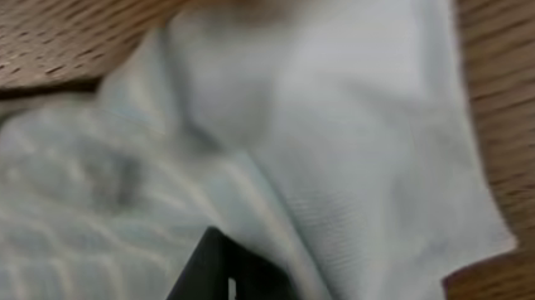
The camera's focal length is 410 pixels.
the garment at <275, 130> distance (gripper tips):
3 cm
